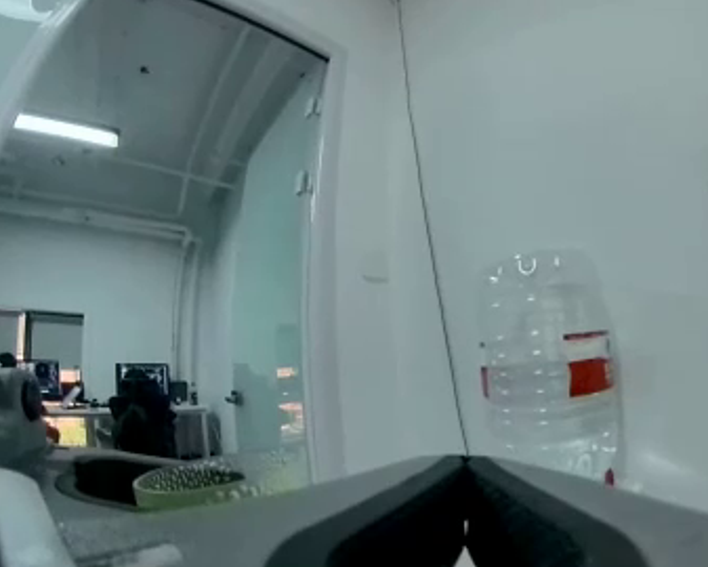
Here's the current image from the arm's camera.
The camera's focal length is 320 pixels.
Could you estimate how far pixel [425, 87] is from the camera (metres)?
It's about 1.120 metres away.
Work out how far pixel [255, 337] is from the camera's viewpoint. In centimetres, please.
About 137.3 centimetres from the camera.
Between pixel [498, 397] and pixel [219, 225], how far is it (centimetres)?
Straight line: 407.1 centimetres.
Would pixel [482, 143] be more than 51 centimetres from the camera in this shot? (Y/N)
Y.
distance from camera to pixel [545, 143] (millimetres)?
I'd say 681 millimetres.
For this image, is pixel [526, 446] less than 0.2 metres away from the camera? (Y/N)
N.
